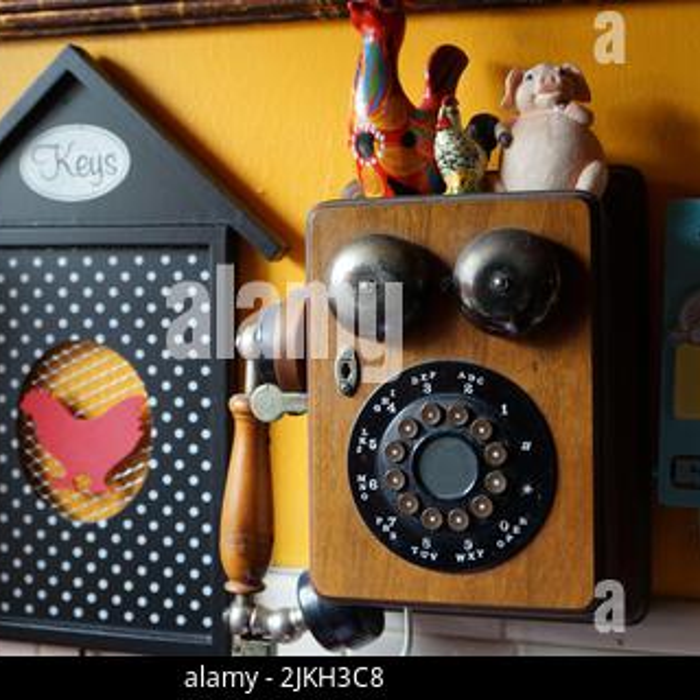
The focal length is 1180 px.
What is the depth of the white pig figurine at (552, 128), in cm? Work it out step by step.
Opposite edges: (550, 63), (550, 190)
Actual size: about 9.7 cm
Size in the image = 190 - 63 = 127 px
Distance from the camera = focal length * actual size / size in the image = 1180 * 9.7 / 127 = 90.1 cm
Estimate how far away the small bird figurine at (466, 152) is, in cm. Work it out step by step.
Opposite edges: (456, 101), (444, 192)
Actual size: about 6.9 cm
Size in the image = sqrt((456 - 444)^2 + (192 - 101)^2) = 92 px
Distance from the camera = focal length * actual size / size in the image = 1180 * 6.9 / 92 = 88.5 cm
